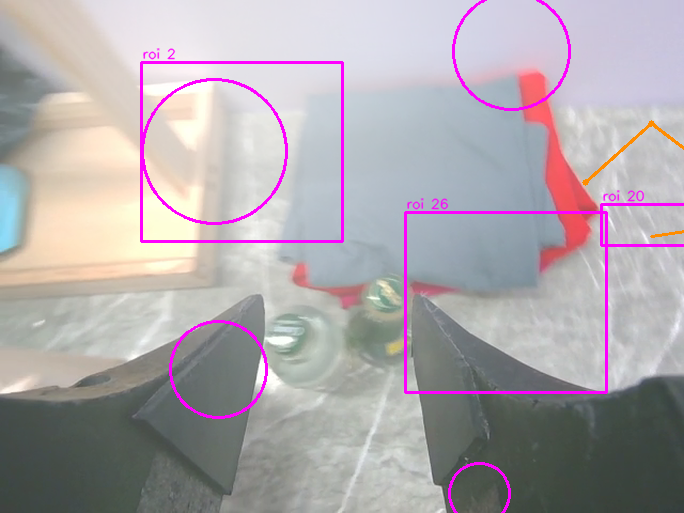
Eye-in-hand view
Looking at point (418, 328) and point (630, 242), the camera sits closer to point (418, 328).
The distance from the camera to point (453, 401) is 84 millimetres.
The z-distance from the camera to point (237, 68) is 479 millimetres.
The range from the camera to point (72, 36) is 277 millimetres.
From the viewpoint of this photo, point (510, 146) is 442 millimetres away.
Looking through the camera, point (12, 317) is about 465 millimetres away.
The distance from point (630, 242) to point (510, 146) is 168 millimetres.
